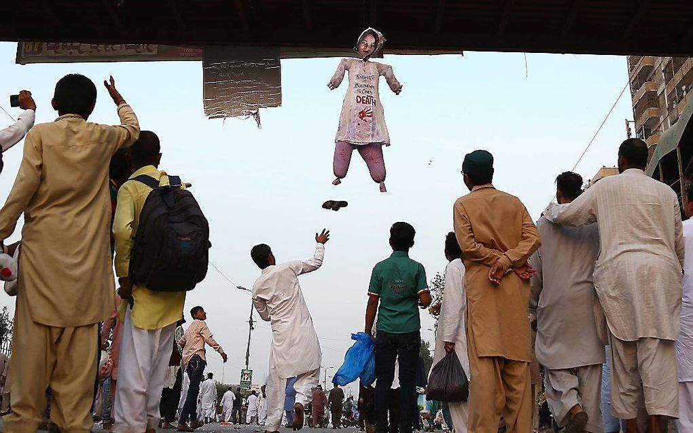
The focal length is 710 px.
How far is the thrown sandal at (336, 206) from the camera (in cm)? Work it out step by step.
Opposite edges: (321, 204), (347, 205)
Real size ≈ 27.9 cm
Size in pixels = sqrt((347 - 321)^2 + (205 - 204)^2) = 26 px
Depth = focal length * real size / size in pixels = 710 * 27.9 / 26 = 761.9 cm
